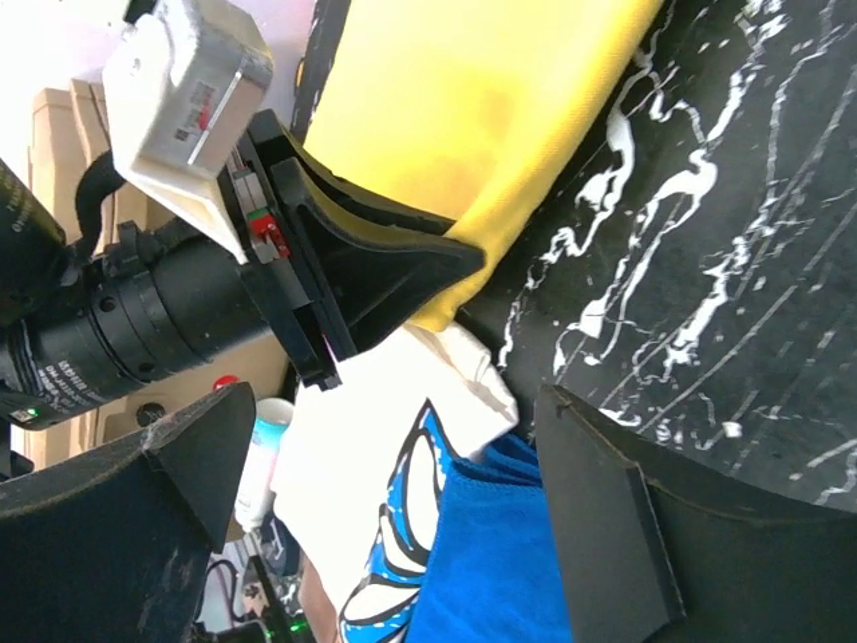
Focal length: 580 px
Suppose the white bottle near (275, 409) gets flicked horizontally so it crosses the whole picture before leaving. Does it go left or right?
right
If the image were mistakenly rotated a full 360 degrees, which side of centre would the white bottle near (275, 409) land on, right or left?
left
